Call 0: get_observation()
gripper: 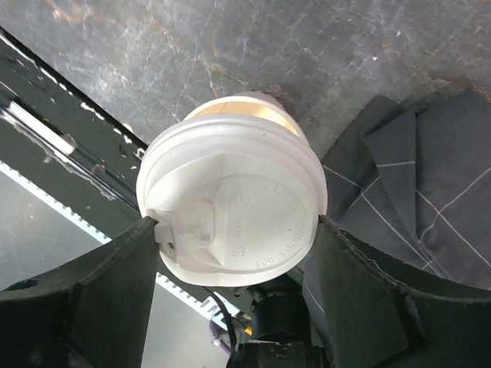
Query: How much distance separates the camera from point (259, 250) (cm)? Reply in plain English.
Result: From the viewpoint of this photo, point (259, 250) is 14.9 cm away.
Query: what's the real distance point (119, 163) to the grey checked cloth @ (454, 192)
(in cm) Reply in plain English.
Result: The vector from point (119, 163) to the grey checked cloth @ (454, 192) has a length of 30.0 cm.
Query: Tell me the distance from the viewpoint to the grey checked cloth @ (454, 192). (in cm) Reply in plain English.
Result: The estimated depth of the grey checked cloth @ (454, 192) from the camera is 26.0 cm.
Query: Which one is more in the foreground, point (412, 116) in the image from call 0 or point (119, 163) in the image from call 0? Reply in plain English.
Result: From the camera's viewpoint, the closer of point (412, 116) in the image from call 0 and point (119, 163) in the image from call 0 is point (412, 116) in the image from call 0.
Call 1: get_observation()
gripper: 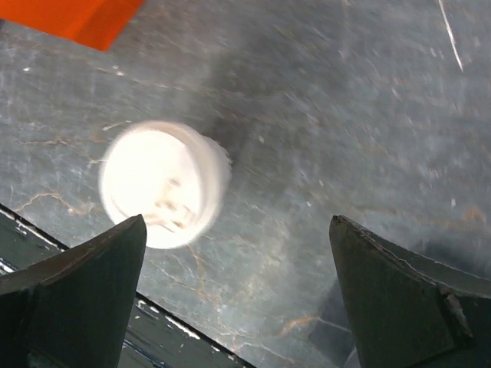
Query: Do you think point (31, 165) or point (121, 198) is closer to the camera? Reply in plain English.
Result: The nearer to the camera, of point (31, 165) and point (121, 198), is point (121, 198).
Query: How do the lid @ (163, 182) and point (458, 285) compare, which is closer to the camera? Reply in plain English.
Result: Of the lid @ (163, 182) and point (458, 285), nearest the camera position is point (458, 285).
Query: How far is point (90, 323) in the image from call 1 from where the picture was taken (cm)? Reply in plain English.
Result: The camera sees point (90, 323) in the image from call 1 at a depth of 9.3 cm.
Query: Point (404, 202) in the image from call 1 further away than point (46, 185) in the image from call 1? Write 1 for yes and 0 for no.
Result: 0
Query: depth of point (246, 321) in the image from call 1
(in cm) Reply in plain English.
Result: Point (246, 321) in the image from call 1 has a depth from the camera of 36.7 cm.
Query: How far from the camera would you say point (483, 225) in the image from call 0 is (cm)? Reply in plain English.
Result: Seen from the camera, point (483, 225) in the image from call 0 lies at a depth of 26.9 cm.
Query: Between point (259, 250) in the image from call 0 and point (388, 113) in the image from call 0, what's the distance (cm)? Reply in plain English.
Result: Measured point to point, point (259, 250) in the image from call 0 and point (388, 113) in the image from call 0 are 19.9 cm apart.
